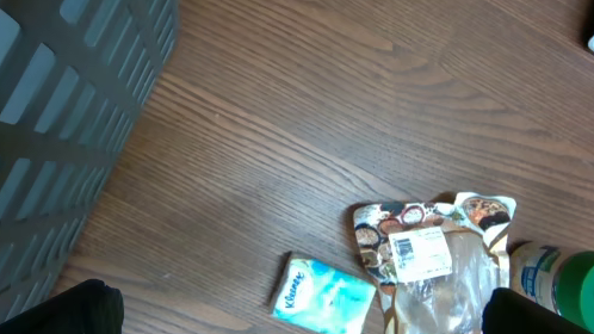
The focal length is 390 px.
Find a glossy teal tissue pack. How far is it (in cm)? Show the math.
Pixel: (322, 297)
Edge pixels: (280, 283), (365, 314)
Size in pixels = √((365 - 280)² + (314 - 283)²) = 90 px
Actual size ≈ 7.5 cm
Depth = focal length × actual size / size in pixels = 390 × 7.5 / 90 = 32.5 cm
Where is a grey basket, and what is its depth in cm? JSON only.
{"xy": [47, 29], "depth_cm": 11.9}
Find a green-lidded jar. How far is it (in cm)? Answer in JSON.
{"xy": [587, 284], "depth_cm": 28.8}
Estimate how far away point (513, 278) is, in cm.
35.4
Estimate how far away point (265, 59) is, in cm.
34.6
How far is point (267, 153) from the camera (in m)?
0.340
